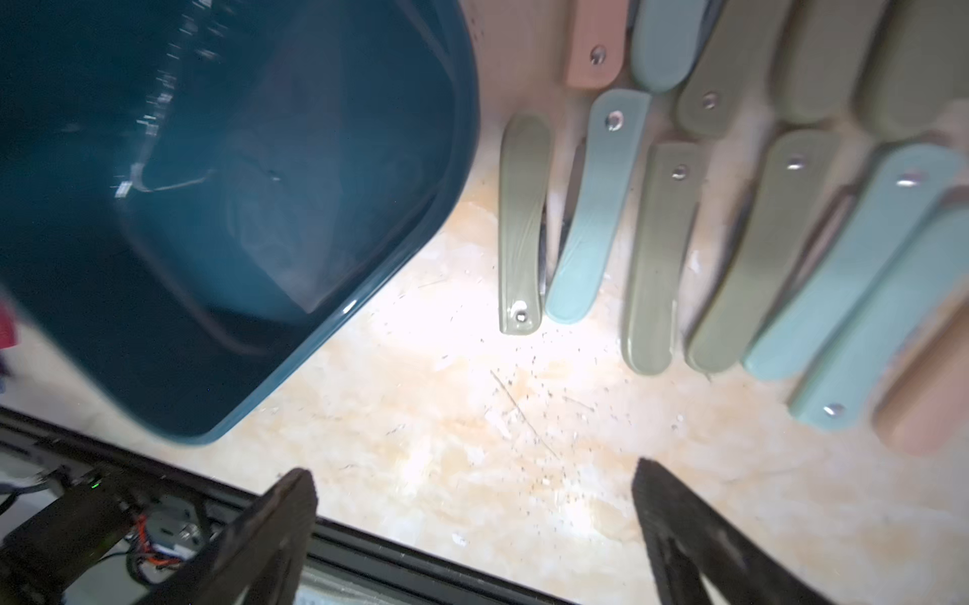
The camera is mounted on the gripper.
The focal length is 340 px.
Input: What is the forward (approach-axis) distance from the jaw tips to the olive knife at (518, 225)?
Output: 9.9 cm
Input: sideways and vertical correction to aim the gripper at the olive knife at (518, 225)?
Output: 1.9 cm right and 4.4 cm up
